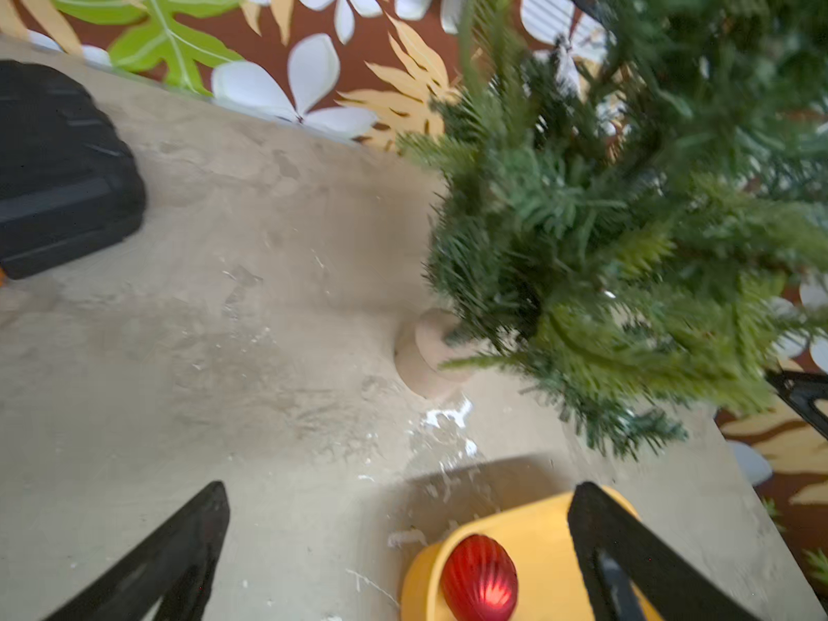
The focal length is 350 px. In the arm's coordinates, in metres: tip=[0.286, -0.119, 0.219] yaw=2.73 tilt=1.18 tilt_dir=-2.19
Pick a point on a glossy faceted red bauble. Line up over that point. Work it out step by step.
Glossy faceted red bauble: at (477, 574)
Going straight down, the gripper lands at: (268, 558)
Offset right in the picture: about 0.140 m
Offset up in the picture: about -0.008 m
Picture right, in the arm's axes = (cos(yaw), sin(yaw)) = (cos(2.73), sin(2.73)) = (-0.916, 0.400)
Picture up, in the arm's axes = (-sin(yaw), cos(yaw)) = (-0.400, -0.916)
Move = offset right * picture right + offset up * picture up = 0.140 * (-0.916, 0.400) + (-0.008) * (-0.400, -0.916) = (-0.125, 0.063) m
Goal = tip + move = (0.286, -0.119) + (-0.125, 0.063) = (0.161, -0.056) m
Length of the move = sqrt((-0.125)^2 + 0.063^2) = 0.140 m
Lined up before the move (within 0.02 m)? 0.140 >= 0.02, so no
